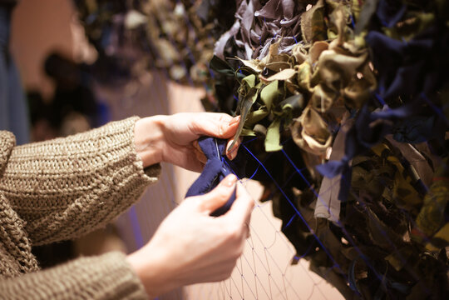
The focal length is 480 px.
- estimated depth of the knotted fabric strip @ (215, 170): 524 millimetres
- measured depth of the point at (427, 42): 404 millimetres
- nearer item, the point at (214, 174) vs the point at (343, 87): the point at (343, 87)
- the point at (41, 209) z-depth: 604 millimetres
